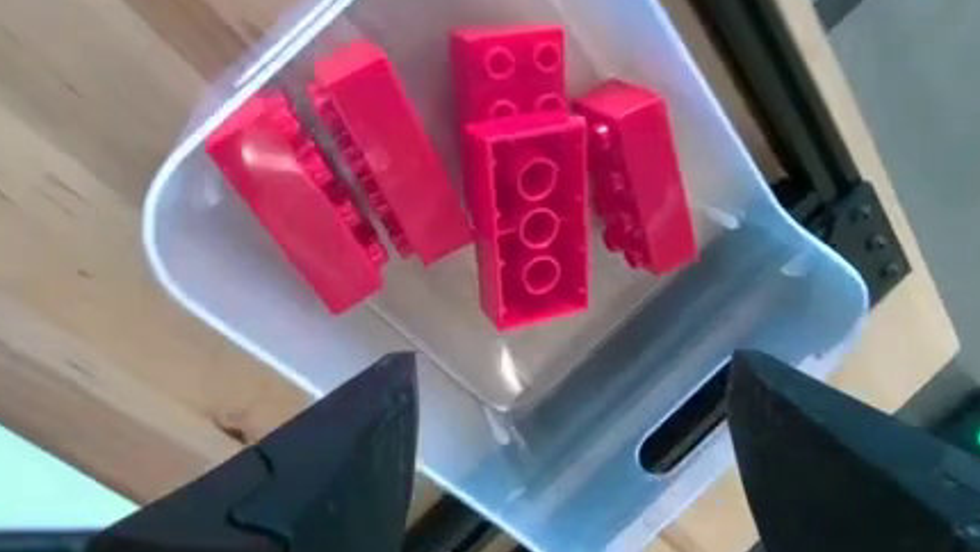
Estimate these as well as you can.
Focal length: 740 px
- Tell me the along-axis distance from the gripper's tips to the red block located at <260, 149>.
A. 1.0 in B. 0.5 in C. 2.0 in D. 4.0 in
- D.
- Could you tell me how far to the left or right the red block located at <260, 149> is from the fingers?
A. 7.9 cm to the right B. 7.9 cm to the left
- B.
